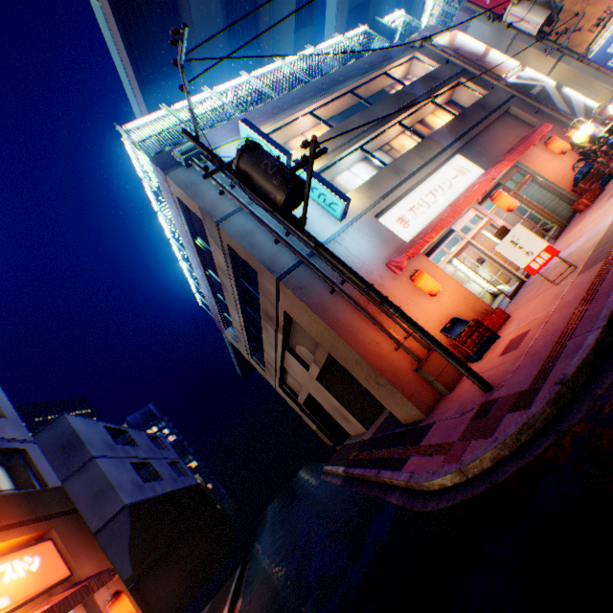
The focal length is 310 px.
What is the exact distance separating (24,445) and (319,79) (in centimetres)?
1932

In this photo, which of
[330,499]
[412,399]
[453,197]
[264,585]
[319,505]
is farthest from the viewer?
[453,197]

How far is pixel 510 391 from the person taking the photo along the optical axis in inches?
209

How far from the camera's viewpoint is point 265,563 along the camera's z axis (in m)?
11.4

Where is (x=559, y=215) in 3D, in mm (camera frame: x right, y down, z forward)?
(11178, -4036, 13523)

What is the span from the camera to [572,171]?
42.9 ft

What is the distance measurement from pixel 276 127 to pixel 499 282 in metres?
11.4

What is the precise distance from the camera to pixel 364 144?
13266mm

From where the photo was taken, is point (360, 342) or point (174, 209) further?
point (174, 209)

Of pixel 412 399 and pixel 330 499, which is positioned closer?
pixel 412 399

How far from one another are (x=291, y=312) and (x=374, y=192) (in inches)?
222

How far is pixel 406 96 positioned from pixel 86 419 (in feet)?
81.5

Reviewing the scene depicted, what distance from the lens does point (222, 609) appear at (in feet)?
34.2

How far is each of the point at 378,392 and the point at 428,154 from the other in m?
10.3

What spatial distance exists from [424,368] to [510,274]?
5578mm

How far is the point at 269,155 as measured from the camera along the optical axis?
6.76 meters

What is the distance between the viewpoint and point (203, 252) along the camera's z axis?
15.2 metres

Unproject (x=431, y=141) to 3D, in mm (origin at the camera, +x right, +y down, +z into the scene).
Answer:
(5512, -7286, 13516)

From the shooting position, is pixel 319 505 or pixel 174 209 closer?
pixel 319 505

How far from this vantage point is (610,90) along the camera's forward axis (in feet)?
56.7

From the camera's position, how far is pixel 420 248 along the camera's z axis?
31.0ft

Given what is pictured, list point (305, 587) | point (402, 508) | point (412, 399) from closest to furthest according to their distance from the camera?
point (402, 508) → point (305, 587) → point (412, 399)

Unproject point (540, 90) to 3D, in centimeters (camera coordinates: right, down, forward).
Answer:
(1225, -1130, 1603)
